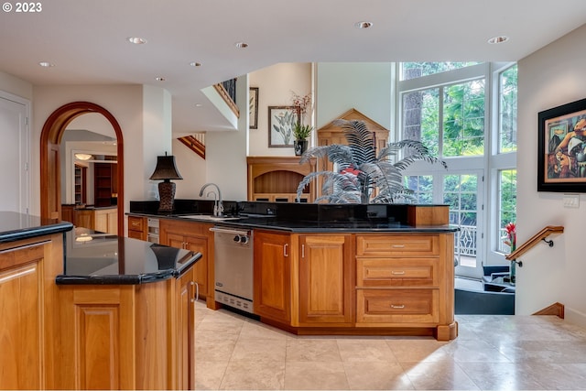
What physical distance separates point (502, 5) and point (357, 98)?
4919 mm

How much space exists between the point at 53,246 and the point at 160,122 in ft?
11.6

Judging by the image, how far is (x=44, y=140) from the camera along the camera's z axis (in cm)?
448

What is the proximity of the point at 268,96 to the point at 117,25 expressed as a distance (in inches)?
229

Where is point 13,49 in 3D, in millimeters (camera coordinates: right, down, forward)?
(-2468, -1285, 3289)

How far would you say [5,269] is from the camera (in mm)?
1184

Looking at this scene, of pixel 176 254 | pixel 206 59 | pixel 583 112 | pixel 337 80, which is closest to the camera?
pixel 176 254

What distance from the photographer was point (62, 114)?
14.7 feet

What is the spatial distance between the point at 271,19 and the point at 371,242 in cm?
180

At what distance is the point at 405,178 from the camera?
7.38 metres

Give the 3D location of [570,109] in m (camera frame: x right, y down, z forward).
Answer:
(2.29, -0.71, 3.08)

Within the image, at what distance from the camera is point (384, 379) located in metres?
2.21

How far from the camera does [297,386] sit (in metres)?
2.14

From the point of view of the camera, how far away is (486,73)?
21.2ft

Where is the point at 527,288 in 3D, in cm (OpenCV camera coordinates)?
(237, 94, 375)

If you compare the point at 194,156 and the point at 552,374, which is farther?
the point at 194,156

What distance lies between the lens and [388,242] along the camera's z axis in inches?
111

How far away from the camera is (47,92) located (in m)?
4.46

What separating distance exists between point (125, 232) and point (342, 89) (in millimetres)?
4914

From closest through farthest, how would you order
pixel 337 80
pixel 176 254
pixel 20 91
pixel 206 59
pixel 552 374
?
pixel 176 254, pixel 552 374, pixel 206 59, pixel 20 91, pixel 337 80

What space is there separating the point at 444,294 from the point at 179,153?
6708 millimetres

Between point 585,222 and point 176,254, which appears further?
point 585,222

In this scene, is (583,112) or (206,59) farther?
(206,59)
